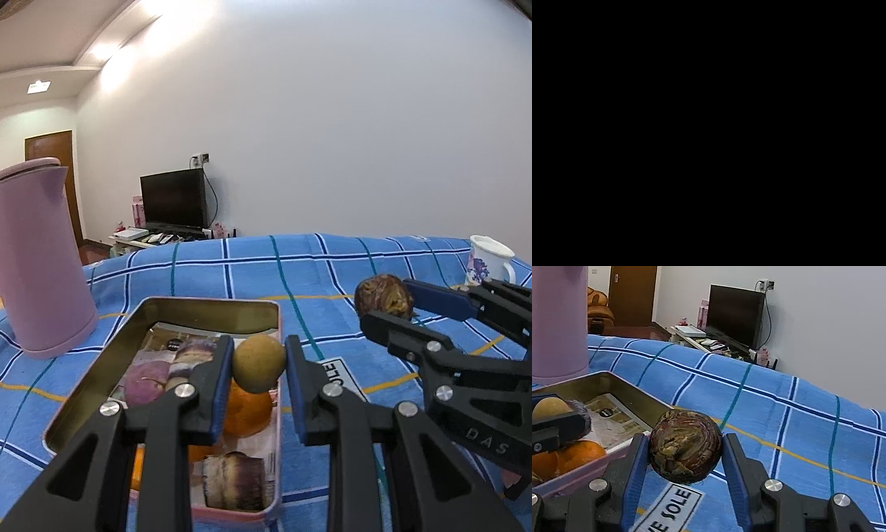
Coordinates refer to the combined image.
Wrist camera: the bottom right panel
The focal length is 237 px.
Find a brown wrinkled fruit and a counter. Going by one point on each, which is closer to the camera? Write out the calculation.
Brown wrinkled fruit: pixel (684, 447), depth ≈ 10.9 cm
Counter: pixel (814, 422), depth ≈ 29.0 cm
Compare the depths: 10.9 < 29.0
Answer: brown wrinkled fruit
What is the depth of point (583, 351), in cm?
40.2
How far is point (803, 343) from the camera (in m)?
1.420
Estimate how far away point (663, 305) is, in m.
3.946
